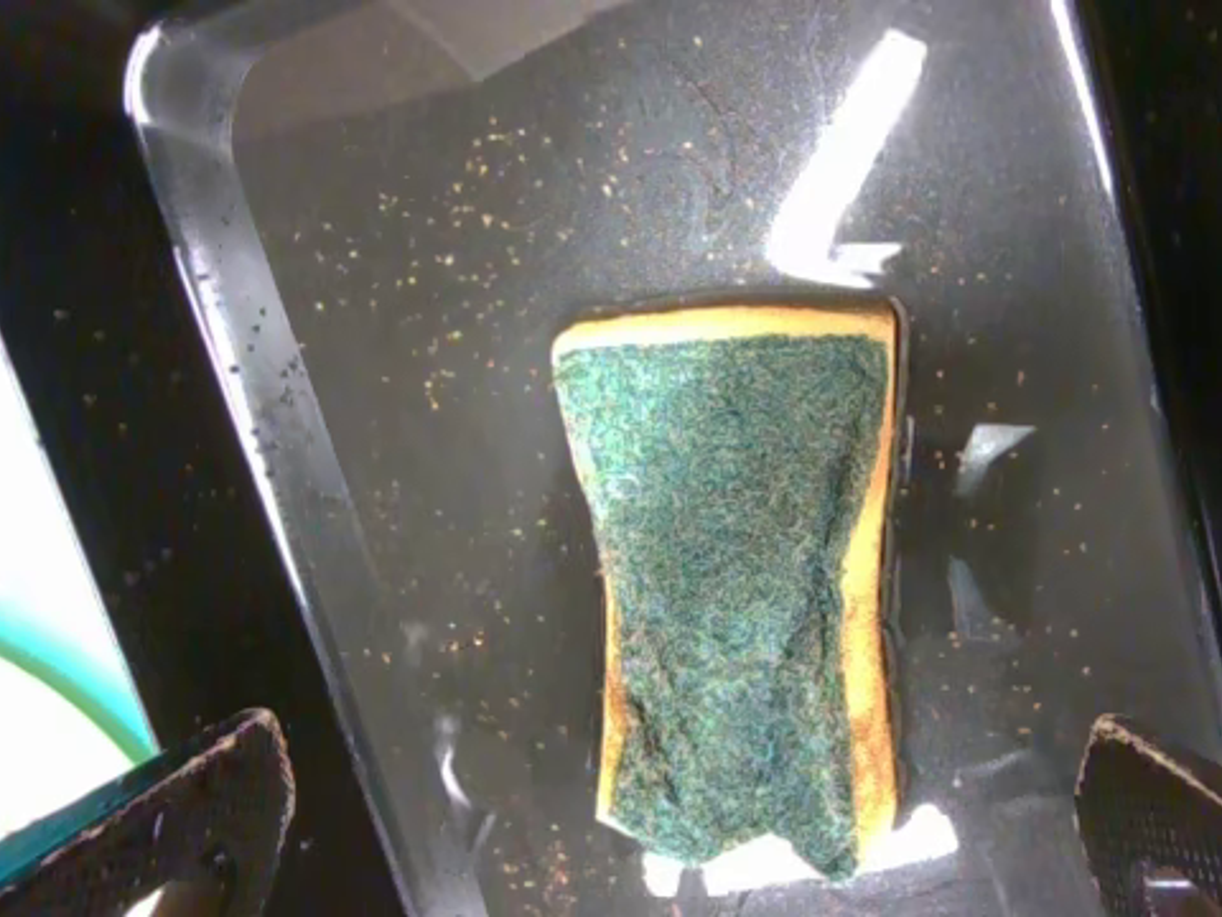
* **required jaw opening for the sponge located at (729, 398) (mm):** 46
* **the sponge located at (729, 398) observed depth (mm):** 123
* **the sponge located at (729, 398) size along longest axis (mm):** 90
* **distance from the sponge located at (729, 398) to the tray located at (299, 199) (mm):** 99
